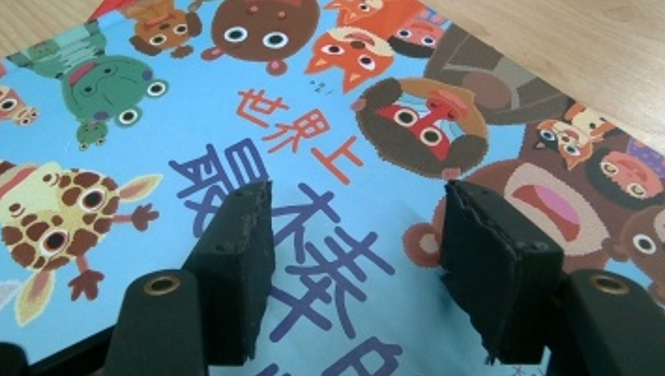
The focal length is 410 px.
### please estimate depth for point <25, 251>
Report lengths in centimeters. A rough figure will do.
11 centimeters.

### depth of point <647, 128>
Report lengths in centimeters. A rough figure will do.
16 centimeters.

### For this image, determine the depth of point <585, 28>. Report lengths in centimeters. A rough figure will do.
19 centimeters.

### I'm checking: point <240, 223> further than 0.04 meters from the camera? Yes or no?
Yes.

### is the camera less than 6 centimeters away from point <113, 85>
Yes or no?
No.

